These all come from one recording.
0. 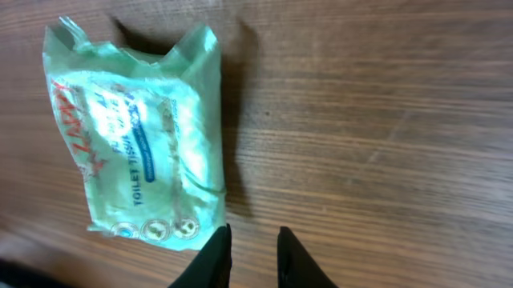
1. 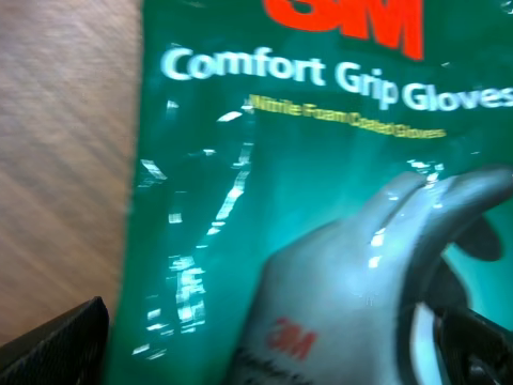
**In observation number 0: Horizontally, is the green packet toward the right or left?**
Left.

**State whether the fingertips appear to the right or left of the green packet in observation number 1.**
Left.

